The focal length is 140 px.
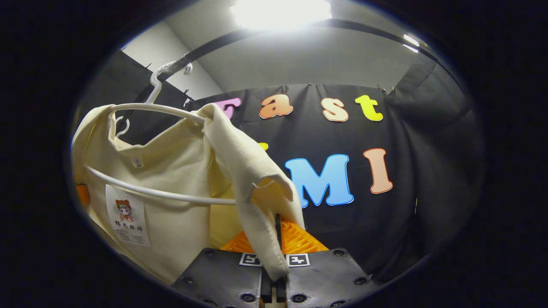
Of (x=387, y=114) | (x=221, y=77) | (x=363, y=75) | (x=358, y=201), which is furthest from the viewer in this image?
(x=221, y=77)

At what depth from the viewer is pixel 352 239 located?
51.0 centimetres

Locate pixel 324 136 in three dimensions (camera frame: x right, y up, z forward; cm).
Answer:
(28.3, 13.7, 73.9)

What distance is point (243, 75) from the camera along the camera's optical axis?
2.104 metres

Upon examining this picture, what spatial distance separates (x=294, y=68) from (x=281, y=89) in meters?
1.535

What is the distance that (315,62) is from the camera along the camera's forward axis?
169.4 centimetres

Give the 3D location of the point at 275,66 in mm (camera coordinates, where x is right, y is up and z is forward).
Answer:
(14, 1773, 1865)

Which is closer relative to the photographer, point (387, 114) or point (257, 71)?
point (387, 114)

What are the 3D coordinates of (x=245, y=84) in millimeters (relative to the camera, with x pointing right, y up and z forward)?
(-592, 1657, 2349)

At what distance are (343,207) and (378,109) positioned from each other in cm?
81.2

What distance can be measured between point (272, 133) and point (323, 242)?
0.743m

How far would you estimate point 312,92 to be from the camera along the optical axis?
2.876ft

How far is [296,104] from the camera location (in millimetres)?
853

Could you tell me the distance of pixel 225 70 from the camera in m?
1.935

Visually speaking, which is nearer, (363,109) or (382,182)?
(382,182)

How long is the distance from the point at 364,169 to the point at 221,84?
2.914 m

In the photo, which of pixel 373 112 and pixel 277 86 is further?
pixel 277 86

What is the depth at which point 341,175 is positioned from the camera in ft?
2.116

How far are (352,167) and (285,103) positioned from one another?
24.42 inches

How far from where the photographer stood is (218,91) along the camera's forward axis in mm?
2400

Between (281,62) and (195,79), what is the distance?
1.516 m

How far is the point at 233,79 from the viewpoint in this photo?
7.184 ft

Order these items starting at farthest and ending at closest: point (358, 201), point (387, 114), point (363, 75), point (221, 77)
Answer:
point (221, 77) > point (363, 75) > point (387, 114) > point (358, 201)
